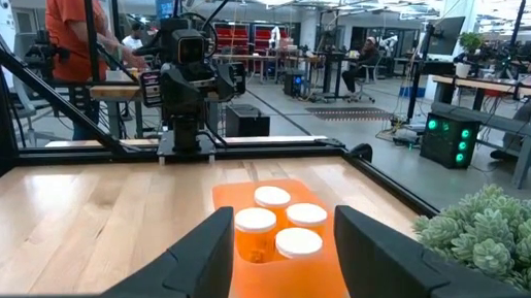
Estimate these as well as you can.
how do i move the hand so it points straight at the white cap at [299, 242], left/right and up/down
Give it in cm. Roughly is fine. right by 3, down by 13
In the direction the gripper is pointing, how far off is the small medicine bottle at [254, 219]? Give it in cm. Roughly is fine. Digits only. 23
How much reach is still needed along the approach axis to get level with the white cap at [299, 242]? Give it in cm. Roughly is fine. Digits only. 19
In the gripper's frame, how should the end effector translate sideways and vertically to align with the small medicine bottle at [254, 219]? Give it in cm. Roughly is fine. left by 2, down by 13
